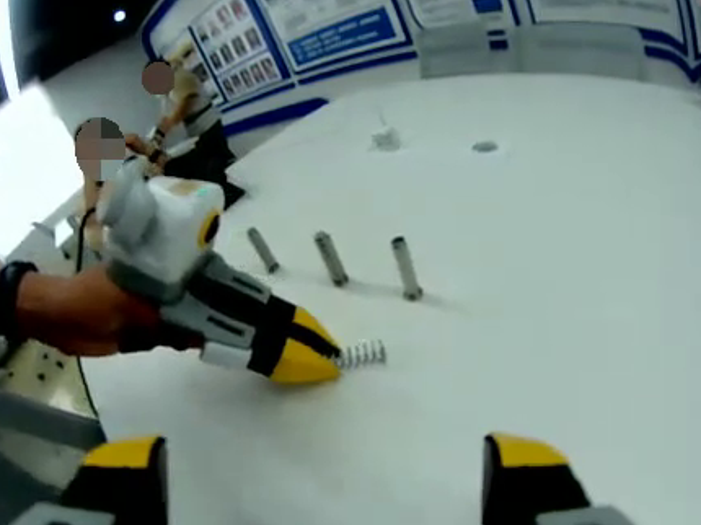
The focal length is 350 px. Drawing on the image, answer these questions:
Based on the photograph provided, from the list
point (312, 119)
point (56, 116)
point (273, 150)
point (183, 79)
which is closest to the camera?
point (273, 150)

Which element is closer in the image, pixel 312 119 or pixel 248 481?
pixel 248 481

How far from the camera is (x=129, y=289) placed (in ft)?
0.605

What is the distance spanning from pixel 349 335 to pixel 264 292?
77 mm

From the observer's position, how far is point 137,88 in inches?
137.62

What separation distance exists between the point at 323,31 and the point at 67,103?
3.322 meters

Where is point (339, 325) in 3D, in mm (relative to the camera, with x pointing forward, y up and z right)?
(287, -53, -9)

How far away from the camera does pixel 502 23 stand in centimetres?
149.0

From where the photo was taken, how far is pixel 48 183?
2.822 m

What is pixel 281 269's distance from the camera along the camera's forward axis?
385mm

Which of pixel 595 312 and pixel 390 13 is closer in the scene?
pixel 595 312

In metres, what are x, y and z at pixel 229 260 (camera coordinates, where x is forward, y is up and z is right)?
(0.449, 0.004, -0.166)

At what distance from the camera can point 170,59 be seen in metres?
3.307

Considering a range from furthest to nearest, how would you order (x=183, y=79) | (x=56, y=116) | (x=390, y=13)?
(x=56, y=116) > (x=183, y=79) > (x=390, y=13)

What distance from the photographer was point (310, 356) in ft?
0.746

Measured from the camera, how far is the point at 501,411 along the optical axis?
0.596ft

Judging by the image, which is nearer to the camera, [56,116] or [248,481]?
[248,481]

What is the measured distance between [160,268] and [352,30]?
254.1 cm

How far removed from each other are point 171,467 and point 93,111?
4711 millimetres

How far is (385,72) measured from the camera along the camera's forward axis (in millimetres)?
2203

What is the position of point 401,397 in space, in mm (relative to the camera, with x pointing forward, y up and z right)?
(215, -89, 35)

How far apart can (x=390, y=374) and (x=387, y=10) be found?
2387 millimetres

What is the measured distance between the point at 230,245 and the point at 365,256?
23.3 cm
